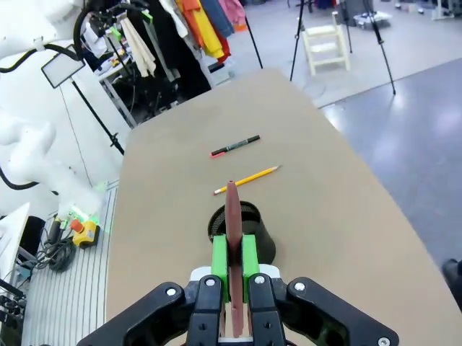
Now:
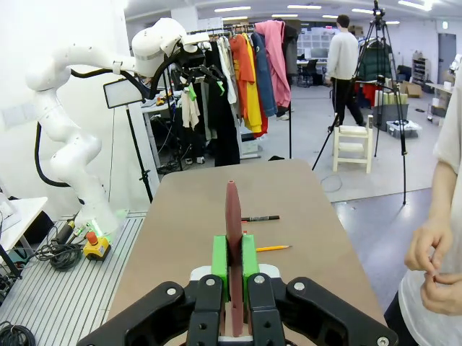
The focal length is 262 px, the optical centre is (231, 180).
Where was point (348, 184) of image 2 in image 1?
[331, 85]
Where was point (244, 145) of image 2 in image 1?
[214, 76]
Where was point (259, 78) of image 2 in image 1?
[204, 3]
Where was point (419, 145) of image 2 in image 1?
[393, 33]
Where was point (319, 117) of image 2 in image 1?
[282, 27]
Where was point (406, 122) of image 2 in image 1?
[374, 13]
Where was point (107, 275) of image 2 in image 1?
[103, 258]
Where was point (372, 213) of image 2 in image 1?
[364, 109]
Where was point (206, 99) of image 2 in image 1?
[155, 41]
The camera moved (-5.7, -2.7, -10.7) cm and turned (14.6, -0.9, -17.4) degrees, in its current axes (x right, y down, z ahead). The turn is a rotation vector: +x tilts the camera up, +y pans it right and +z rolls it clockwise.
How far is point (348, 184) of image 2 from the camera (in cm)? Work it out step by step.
In image 1: (331, 85)
Lens distortion: too large to triangulate
Depth by eye ≈ 253.7 cm
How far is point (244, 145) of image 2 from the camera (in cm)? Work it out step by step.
In image 1: (214, 76)
Lens distortion: too large to triangulate
Depth by eye ≈ 346.3 cm
